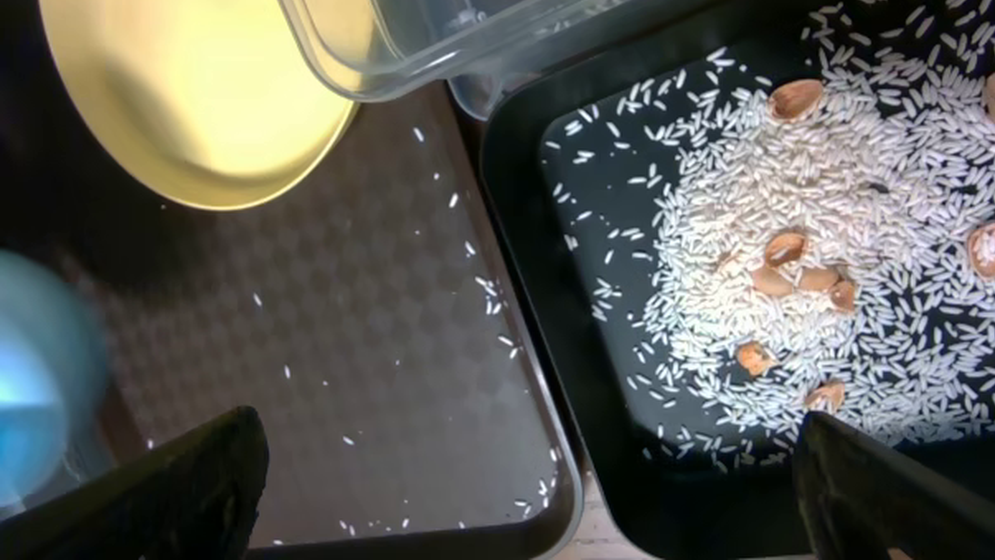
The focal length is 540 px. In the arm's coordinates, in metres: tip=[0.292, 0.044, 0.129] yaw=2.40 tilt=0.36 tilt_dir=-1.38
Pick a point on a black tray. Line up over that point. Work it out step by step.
Black tray: pixel (695, 512)
Where the gripper would land: (620, 277)
Gap right in the image ≈ 0.037 m
Gap up in the image ≈ -0.095 m
Image right, in the arm's axes = (cos(yaw), sin(yaw)) = (cos(2.40), sin(2.40)) = (-0.737, 0.675)
Image up, in the arm's axes = (-sin(yaw), cos(yaw)) = (-0.675, -0.737)
Move = gap right * image right + gap up * image up = 0.037 * (-0.737, 0.675) + (-0.095) * (-0.675, -0.737) = (0.037, 0.095) m
New position = tip + move = (0.292, 0.044) + (0.037, 0.095) = (0.329, 0.139) m
Length of the move = sqrt(0.037^2 + 0.095^2) = 0.102 m
Lined up before the move (within 0.02 m)? 0.102 >= 0.02, so no
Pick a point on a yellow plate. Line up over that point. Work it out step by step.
Yellow plate: pixel (207, 106)
Where the gripper would land: (620, 277)
Gap right in the image ≈ -0.206 m
Gap up in the image ≈ 0.071 m
Image right, in the arm's axes = (cos(yaw), sin(yaw)) = (cos(2.40), sin(2.40)) = (-0.737, 0.675)
Image up, in the arm's axes = (-sin(yaw), cos(yaw)) = (-0.675, -0.737)
Move = gap right * image right + gap up * image up = -0.206 * (-0.737, 0.675) + 0.071 * (-0.675, -0.737) = (0.104, -0.191) m
New position = tip + move = (0.292, 0.044) + (0.104, -0.191) = (0.396, -0.147) m
Length of the move = sqrt(0.104^2 + (-0.191)^2) = 0.217 m
Lined up before the move (within 0.02 m)? 0.217 >= 0.02, so no
